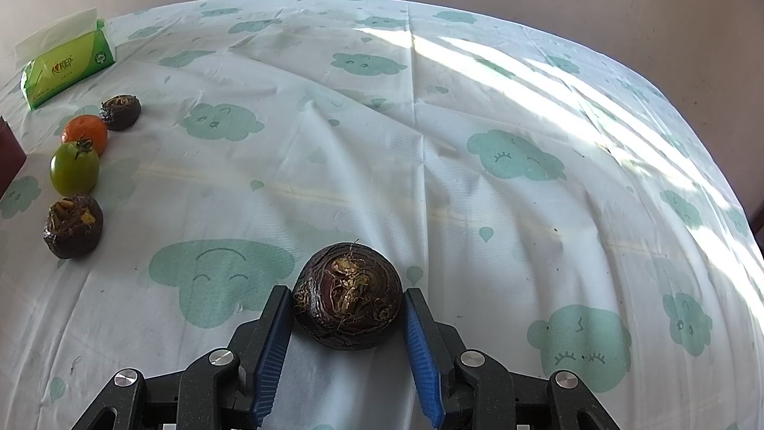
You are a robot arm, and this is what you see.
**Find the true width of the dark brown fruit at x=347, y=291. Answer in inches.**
1.5

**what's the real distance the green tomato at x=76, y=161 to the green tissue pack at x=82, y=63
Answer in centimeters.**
24.9

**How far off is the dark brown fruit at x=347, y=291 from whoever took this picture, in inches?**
4.1

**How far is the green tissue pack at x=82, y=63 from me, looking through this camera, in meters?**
0.269

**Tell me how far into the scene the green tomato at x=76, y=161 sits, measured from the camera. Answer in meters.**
0.145

